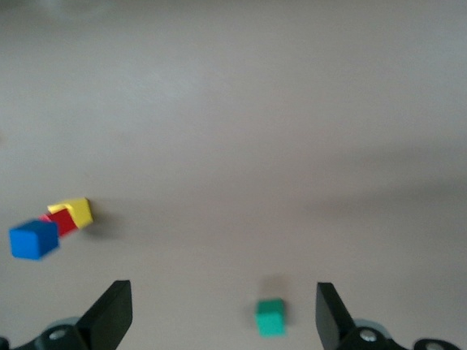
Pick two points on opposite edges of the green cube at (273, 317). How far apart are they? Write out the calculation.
True size ≈ 5.4 cm
Opposite edges: (256, 319), (284, 317)
Size in pixels = √((284 - 256)² + (319 - 317)²) = 28 px
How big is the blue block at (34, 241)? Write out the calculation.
True size ≈ 6.5 cm
Opposite edges: (34, 220), (34, 259)
Size in pixels = 259 - 220 = 39 px
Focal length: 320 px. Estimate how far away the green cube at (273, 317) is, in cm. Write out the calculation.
Depth = focal length · true size / size in pixels = 320 · 5.4 / 28 = 61.7 cm
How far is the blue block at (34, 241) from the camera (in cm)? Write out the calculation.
Depth = focal length · true size / size in pixels = 320 · 6.5 / 39 = 53.3 cm
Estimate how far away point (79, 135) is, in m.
0.616
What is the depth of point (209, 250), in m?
0.633
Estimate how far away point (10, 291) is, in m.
0.721
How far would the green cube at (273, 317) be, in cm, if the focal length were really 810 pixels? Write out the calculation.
Depth = focal length · true size / size in pixels = 810 · 5.4 / 28 = 156.2 cm
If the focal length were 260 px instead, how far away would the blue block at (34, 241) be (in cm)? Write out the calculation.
Depth = focal length · true size / size in pixels = 260 · 6.5 / 39 = 43.3 cm
